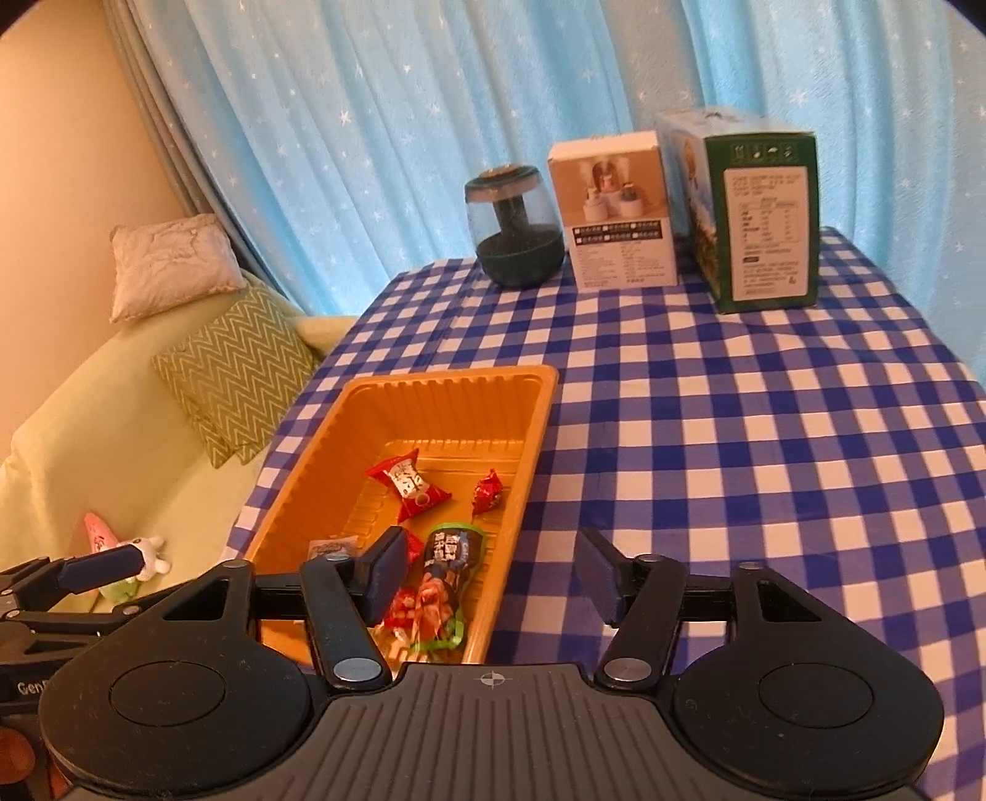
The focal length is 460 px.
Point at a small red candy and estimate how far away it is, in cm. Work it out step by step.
Pixel: (487, 493)
Edges: (473, 508), (500, 480)
Span in the image = √((500 − 473)² + (508 − 480)²) = 39 px
True span ≈ 3.1 cm
Depth = focal length × true span ÷ span in the image = 460 × 3.1 ÷ 39 = 36.6 cm
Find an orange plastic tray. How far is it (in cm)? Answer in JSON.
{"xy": [470, 421], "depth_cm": 42.5}
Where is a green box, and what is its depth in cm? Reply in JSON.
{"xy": [747, 170], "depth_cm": 34.6}
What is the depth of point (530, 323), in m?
0.560
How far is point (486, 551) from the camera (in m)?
0.345
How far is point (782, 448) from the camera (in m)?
0.323
